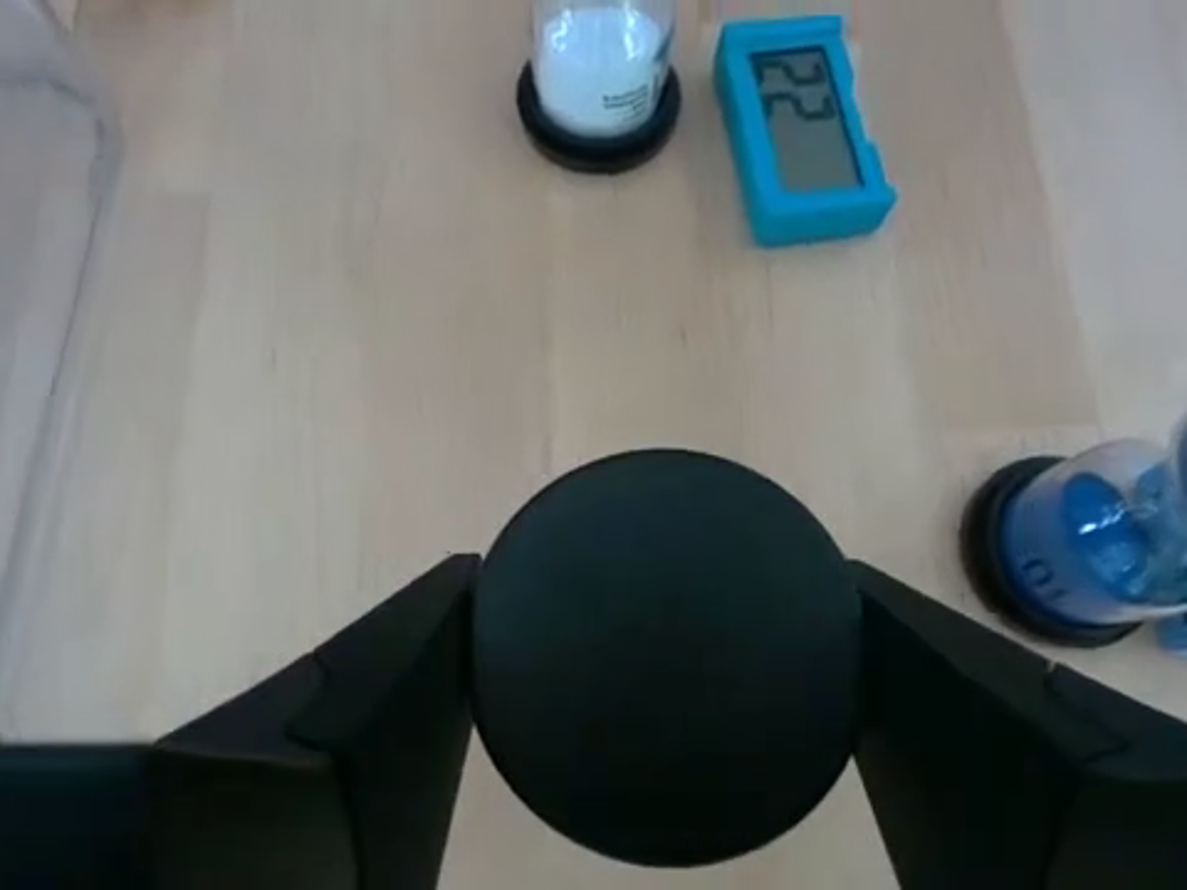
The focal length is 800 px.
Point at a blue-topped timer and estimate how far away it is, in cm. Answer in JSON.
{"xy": [819, 194], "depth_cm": 20.7}
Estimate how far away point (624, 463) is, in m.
0.10
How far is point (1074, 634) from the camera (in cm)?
18.2
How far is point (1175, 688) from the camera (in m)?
0.19
